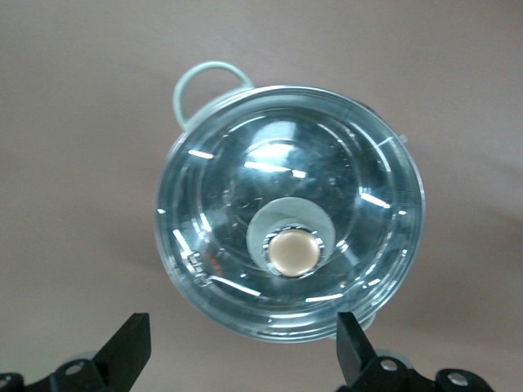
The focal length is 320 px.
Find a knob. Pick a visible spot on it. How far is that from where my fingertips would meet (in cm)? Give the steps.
Where the fingertips would meet: pixel (244, 319), depth ≈ 16.4 cm
Knob: pixel (292, 251), depth ≈ 23.3 cm
Forward = object depth − fingertip depth = 23.3 − 16.4 = 6.9 cm
Right of the fingertips ≈ 3.2 cm
Down from the fingertips ≈ -2.4 cm
Straight-line distance = √(forward² + right² + down²) = √(6.9² + 3.2² + (-2.4)²) = 8.0 cm
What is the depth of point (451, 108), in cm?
39.6
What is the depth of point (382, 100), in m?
0.391
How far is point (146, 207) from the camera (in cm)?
41.7
